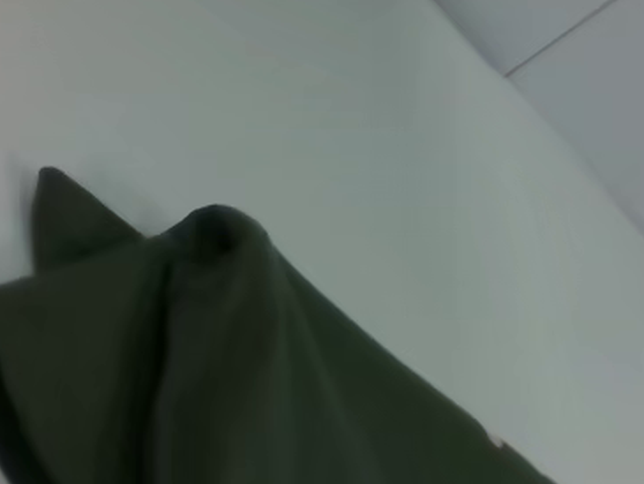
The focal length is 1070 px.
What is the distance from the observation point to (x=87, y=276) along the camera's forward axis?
0.31 metres

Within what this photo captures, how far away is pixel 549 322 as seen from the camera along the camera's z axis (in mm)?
676

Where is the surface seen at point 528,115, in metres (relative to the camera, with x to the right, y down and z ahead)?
(0.181, -0.111, 0.979)

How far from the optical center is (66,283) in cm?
29.6

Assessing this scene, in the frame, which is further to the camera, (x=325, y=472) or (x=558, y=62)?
(x=558, y=62)

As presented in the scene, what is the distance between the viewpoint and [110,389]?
28.6 cm

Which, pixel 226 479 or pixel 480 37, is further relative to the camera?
pixel 480 37

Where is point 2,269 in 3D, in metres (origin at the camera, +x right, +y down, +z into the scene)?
(-0.086, 0.007, 0.284)

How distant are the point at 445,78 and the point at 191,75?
385 mm

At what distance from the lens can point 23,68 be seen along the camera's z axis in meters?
0.35

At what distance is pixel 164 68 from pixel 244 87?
0.205ft

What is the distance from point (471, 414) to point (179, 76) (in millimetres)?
197

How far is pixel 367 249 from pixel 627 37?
21.40 inches

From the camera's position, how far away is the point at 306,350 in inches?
14.93

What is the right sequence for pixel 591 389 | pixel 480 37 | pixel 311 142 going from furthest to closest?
pixel 480 37, pixel 591 389, pixel 311 142

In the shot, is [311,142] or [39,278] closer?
[39,278]

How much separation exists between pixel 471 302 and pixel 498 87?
0.40 m

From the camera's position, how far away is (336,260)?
46.6cm

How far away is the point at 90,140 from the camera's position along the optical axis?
0.36 m

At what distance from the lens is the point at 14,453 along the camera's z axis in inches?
9.76

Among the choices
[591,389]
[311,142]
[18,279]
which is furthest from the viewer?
[591,389]

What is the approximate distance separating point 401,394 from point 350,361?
1.21 inches

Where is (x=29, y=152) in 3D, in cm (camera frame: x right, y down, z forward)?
(-8.9, -2.7, 32.4)
